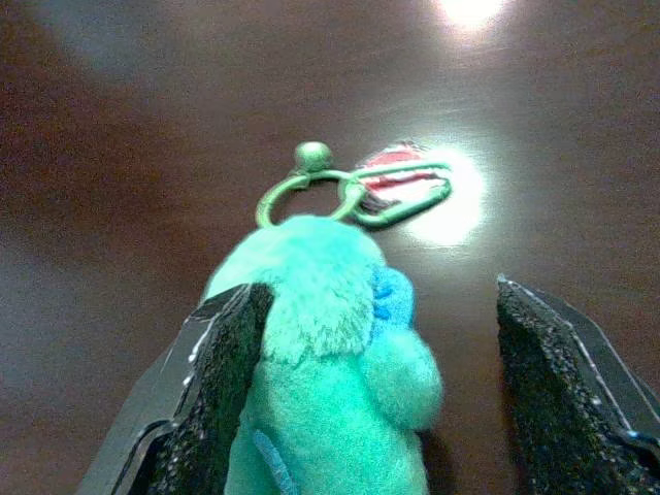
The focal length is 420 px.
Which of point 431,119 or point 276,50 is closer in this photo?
point 431,119

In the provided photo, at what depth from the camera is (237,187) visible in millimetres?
188

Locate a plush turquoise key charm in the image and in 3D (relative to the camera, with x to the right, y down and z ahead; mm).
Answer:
[331, 341], at (0, 23, 100)

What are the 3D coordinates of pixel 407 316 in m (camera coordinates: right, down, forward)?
(0.020, 0.019, 0.110)

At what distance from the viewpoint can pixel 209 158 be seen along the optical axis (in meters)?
0.202

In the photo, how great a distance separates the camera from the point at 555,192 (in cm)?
14.3

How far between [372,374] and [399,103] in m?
0.125

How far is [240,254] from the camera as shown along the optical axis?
123 mm

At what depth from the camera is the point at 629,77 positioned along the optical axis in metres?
0.154

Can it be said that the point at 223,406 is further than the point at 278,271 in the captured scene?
No

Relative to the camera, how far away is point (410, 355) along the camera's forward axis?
97mm

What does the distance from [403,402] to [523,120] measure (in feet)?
0.392

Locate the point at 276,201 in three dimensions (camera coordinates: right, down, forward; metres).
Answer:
(-0.024, -0.018, 0.177)

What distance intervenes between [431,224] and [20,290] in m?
0.196

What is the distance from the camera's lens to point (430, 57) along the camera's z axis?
7.37 inches

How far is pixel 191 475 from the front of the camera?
0.067 m

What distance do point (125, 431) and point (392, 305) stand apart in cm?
6.7

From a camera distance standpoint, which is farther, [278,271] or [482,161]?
[482,161]
